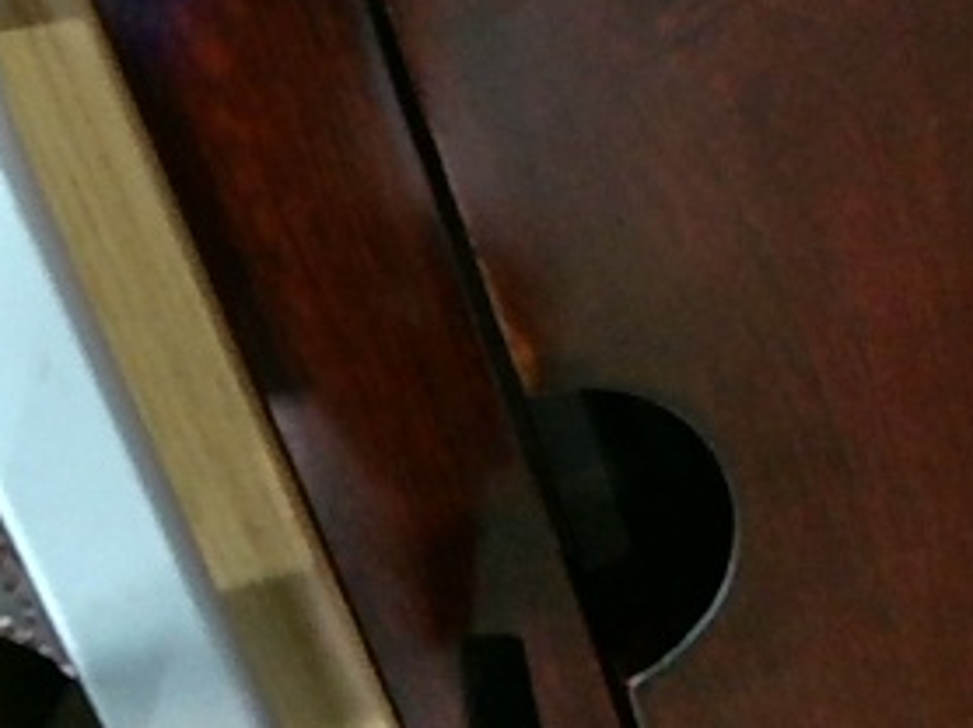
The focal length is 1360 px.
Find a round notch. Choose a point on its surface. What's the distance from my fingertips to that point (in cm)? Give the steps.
Where the fingertips would meet: at (287, 640), depth ~ 16.3 cm
Round notch: at (663, 519), depth ~ 16.7 cm
Forward = object depth - fingertip depth = 16.7 - 16.3 = 0.4 cm
Right of the fingertips ~ 4.6 cm
Down from the fingertips ~ -1.4 cm
Distance = sqrt(forward**2 + right**2 + down**2) = sqrt(0.4**2 + 4.6**2 + (-1.4)**2) = 4.8 cm
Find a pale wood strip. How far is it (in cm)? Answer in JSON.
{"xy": [138, 288], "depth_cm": 14.6}
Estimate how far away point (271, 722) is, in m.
0.13
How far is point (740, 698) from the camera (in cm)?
17.5
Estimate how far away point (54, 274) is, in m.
0.12
